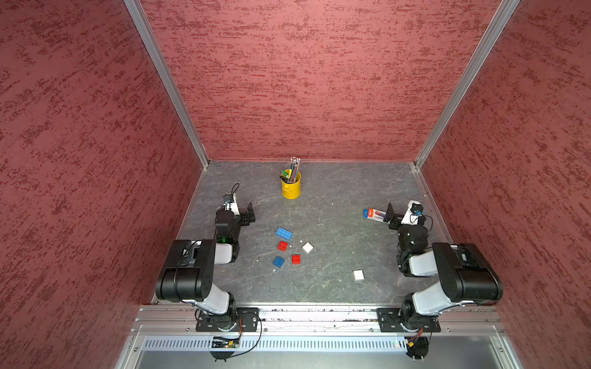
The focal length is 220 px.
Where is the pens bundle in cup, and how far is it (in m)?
(289, 176), 1.018 m
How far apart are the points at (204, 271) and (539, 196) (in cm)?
90.6
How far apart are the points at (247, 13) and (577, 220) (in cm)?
109.1
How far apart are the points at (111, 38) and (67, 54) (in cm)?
16.8
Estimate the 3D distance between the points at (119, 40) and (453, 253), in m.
1.094
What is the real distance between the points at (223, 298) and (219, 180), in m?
0.655
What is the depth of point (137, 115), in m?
0.758
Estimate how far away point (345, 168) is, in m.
1.208
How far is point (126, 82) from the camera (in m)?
0.708
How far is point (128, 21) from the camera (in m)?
0.717
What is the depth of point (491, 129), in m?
0.801
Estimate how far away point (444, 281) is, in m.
0.496
